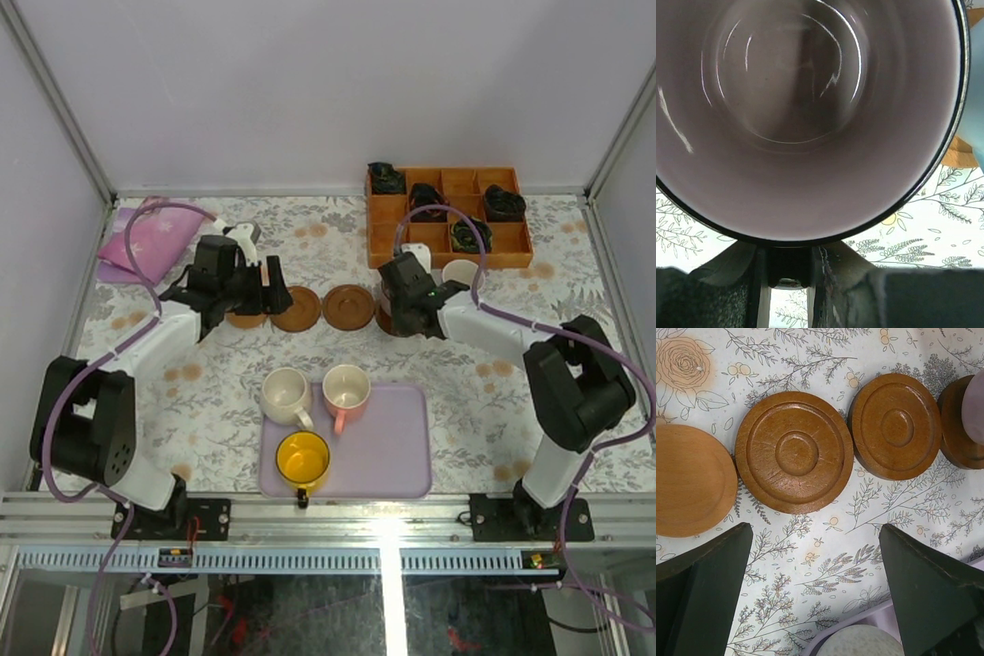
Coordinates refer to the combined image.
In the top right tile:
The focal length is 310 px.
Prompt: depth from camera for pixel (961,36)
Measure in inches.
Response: 3.2

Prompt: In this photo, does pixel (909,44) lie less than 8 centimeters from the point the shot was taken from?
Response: No.

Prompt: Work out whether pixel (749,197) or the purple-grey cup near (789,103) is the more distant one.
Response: purple-grey cup near (789,103)

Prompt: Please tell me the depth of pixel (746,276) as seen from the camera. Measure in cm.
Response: 6.9

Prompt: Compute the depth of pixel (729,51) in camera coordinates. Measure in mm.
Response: 145

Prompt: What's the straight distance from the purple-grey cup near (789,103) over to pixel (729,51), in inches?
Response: 1.5

